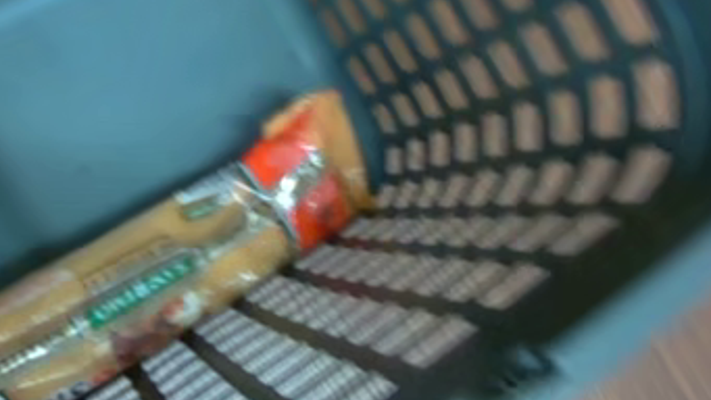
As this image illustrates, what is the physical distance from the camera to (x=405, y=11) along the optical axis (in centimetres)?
38.6

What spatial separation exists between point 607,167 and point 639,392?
34.4cm

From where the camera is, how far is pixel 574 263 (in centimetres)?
24.7

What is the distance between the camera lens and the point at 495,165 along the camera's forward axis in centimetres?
36.4

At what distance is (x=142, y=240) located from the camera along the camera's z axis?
1.189 feet

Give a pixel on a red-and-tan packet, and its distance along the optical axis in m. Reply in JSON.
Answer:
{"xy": [124, 298], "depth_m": 0.351}

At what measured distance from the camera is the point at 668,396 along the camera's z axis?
23.16 inches

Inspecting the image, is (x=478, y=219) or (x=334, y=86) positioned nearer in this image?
(x=478, y=219)

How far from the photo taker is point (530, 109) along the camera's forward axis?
13.68 inches

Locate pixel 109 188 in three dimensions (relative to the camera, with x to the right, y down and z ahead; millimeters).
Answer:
(-149, -7, 395)

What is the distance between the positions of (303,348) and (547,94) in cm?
16.7

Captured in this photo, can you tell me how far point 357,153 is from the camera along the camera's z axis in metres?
0.42

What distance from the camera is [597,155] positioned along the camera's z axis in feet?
1.03

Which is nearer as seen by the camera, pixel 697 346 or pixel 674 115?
pixel 674 115

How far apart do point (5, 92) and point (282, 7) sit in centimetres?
18.4

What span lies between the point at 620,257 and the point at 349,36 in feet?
0.82

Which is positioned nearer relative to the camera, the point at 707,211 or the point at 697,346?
the point at 707,211

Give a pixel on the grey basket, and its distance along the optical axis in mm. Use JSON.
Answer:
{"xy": [668, 119], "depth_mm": 289}

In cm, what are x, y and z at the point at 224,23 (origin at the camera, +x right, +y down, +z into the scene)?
(-8.5, -11.4, 43.3)
